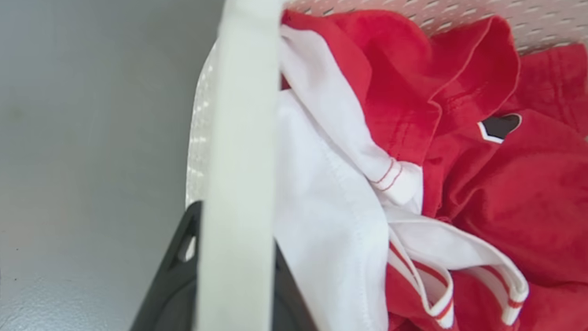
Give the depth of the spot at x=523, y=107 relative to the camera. Roughly 22.4 cm.
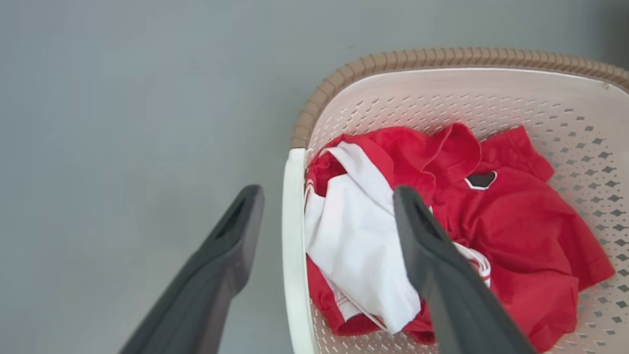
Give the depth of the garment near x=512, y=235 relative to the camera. Roughly 26.1 cm.
